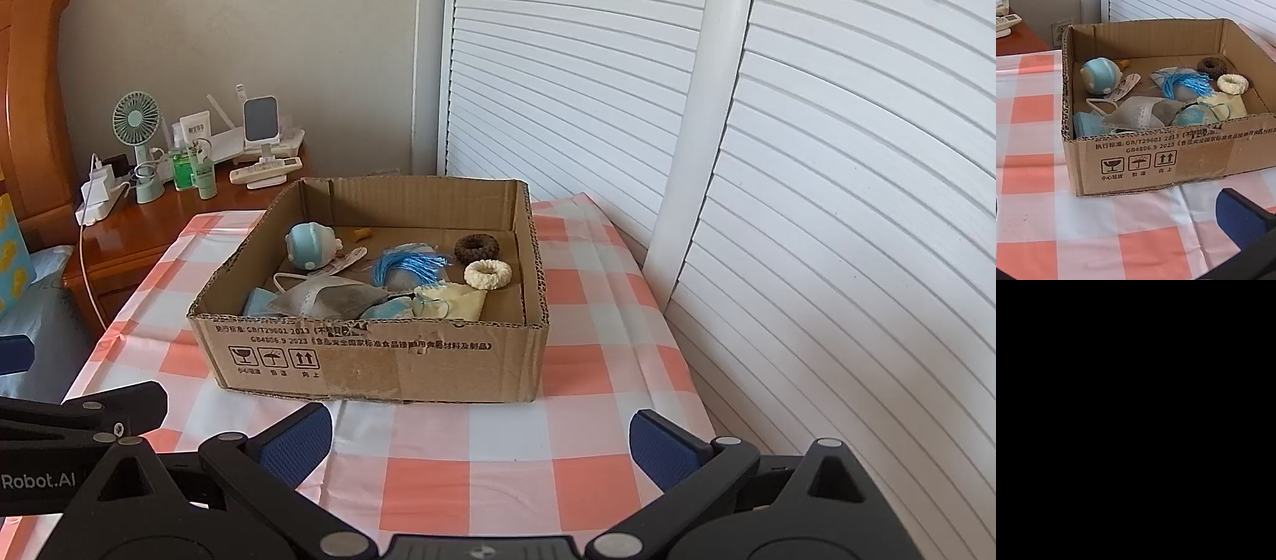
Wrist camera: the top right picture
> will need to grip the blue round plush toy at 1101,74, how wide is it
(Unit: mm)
Something like 48 mm.
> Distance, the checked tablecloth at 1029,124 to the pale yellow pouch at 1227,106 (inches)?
The distance is about 9.5 in.
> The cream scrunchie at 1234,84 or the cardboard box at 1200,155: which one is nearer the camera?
The cardboard box is closer to the camera.
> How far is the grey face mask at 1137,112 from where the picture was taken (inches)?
Maybe 13.5 in.
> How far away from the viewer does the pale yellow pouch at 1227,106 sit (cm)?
Around 38.0 cm.
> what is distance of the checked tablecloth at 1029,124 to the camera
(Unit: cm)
It's about 41.3 cm away.
